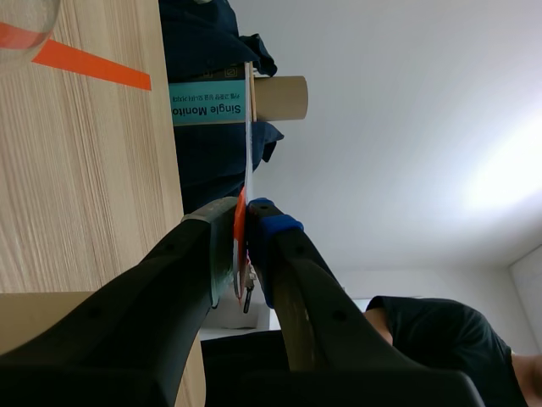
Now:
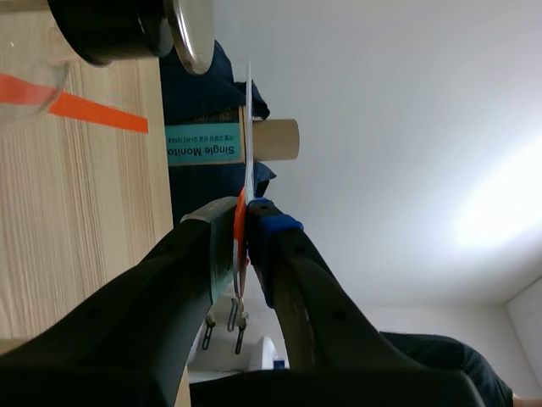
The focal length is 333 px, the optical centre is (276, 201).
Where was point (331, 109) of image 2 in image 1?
[341, 68]
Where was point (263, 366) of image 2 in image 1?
[271, 327]
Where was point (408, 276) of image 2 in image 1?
[414, 240]
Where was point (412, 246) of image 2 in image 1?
[420, 210]
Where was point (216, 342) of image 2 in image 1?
[225, 302]
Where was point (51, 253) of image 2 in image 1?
[57, 208]
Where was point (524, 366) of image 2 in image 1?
[524, 327]
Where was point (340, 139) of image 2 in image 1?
[350, 99]
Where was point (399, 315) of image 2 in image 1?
[404, 278]
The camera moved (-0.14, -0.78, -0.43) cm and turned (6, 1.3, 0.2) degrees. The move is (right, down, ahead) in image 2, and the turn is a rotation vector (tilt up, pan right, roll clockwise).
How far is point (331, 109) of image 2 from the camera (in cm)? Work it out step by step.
Match in image 1: (341, 68)
Lens distortion: small
With the camera's turn undone = (341, 68) rotated by (-6, -1.3, -0.2) degrees = (331, 107)
Shift in y = 107 - 109 = -2 px, too small to triangulate
Depth by eye ≈ 104.7 cm
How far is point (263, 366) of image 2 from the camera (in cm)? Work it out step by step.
Match in image 1: (271, 327)
Lens distortion: small
With the camera's turn undone = (271, 327) rotated by (-6, -1.3, -0.2) degrees = (264, 369)
Shift in y = 369 - 366 = 3 px, too small to triangulate
Depth by eye ≈ 189.9 cm
